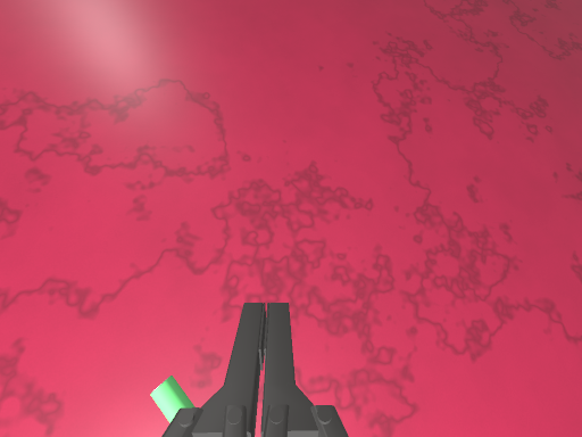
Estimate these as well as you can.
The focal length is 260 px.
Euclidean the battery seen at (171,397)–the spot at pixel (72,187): 0.125 m
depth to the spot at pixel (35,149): 0.152 m
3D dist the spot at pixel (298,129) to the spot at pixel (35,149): 0.160 m
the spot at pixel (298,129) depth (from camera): 0.183 m
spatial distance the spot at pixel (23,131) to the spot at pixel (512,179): 0.331 m
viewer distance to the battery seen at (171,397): 0.113 m
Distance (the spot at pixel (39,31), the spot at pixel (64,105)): 0.069 m
